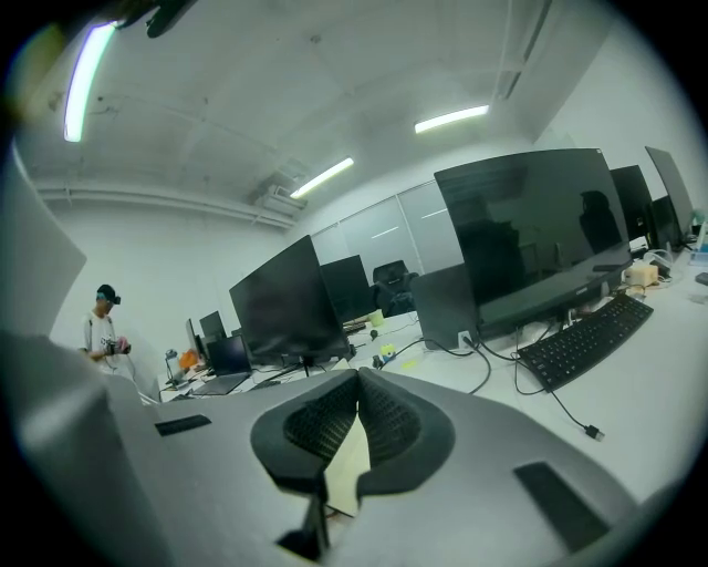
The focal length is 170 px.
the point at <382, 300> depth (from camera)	1.62 metres
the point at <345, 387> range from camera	0.09 metres
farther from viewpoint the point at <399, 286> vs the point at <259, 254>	The point at <259, 254>
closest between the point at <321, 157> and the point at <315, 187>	The point at <321, 157>
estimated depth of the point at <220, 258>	2.45 metres
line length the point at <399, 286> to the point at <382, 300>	0.22 metres
